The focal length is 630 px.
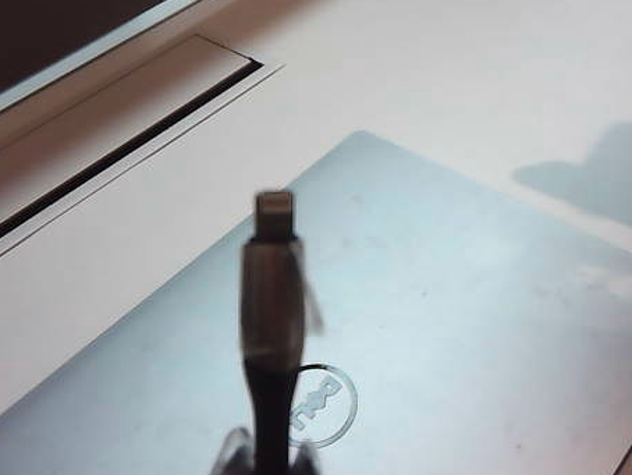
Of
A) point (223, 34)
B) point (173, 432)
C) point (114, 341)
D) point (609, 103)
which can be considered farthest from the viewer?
point (223, 34)

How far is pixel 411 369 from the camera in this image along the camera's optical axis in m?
0.29

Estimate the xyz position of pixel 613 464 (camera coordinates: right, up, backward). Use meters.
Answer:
(0.118, -0.090, -0.252)

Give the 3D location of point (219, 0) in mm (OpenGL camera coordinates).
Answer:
(-94, 231, -614)

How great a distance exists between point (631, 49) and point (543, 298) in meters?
0.26

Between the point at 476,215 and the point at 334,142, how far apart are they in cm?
13.1

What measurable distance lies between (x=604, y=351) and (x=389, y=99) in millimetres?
249

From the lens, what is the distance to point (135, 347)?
1.063ft

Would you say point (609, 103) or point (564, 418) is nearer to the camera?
point (564, 418)

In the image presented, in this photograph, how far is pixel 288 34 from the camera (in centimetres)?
55.1

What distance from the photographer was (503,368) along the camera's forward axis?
286 millimetres

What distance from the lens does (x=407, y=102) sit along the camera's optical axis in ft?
1.51

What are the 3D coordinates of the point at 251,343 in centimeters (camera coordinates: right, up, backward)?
(-0.9, -1.5, -9.2)

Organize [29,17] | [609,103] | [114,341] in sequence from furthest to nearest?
[29,17], [609,103], [114,341]

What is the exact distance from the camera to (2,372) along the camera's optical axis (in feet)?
1.15

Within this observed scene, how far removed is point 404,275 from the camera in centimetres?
32.9

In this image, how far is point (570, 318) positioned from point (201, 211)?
0.768ft

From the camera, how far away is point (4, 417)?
0.31m

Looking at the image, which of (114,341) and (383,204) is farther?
(383,204)

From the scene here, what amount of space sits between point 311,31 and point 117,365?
34.8 cm

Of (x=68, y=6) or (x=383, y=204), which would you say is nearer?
(x=383, y=204)

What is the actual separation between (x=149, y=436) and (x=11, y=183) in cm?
26.1

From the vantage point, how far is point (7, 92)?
0.54m
